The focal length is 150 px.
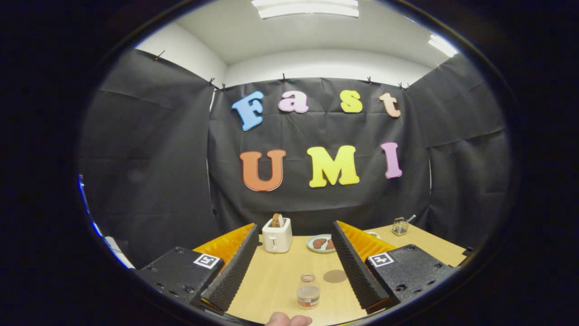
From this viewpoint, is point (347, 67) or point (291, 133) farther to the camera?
point (347, 67)

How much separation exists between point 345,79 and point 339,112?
0.472 m

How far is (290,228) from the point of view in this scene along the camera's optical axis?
764 millimetres

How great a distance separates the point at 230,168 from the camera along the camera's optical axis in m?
0.975

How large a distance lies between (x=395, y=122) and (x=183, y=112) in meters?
1.689

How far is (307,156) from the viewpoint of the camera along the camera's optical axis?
3.275 feet

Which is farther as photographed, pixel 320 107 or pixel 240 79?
pixel 240 79

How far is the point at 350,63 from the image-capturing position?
120.9cm

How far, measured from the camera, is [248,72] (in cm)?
132.8

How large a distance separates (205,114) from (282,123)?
0.646 meters

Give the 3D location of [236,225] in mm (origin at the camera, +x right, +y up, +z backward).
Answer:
(-412, -471, -942)

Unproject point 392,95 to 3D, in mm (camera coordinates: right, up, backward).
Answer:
(986, 830, -1049)

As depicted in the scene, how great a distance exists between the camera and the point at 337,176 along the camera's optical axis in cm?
96.7

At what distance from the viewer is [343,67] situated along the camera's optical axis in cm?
120.1

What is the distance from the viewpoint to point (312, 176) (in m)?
0.971

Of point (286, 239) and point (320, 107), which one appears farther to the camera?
point (320, 107)

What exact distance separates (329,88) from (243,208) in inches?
50.88

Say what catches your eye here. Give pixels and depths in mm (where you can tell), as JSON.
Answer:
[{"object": "wooden table", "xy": [276, 276], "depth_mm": 444}, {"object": "small glass cup", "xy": [400, 226]}, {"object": "plate", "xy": [310, 244], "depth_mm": 723}, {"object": "small clear bottle", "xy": [308, 291]}, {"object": "white toaster", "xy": [277, 236], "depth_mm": 633}, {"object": "round brown coaster", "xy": [335, 276], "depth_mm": 420}]
